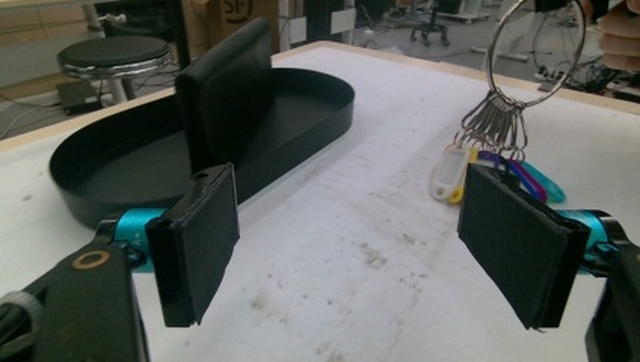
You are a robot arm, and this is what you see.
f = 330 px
**What's the camera's distance to the spot at x=554, y=270?**
66 millimetres

**Locate any tags with one point. It may not be in the frame, in which case answer "none".**
x=450, y=175

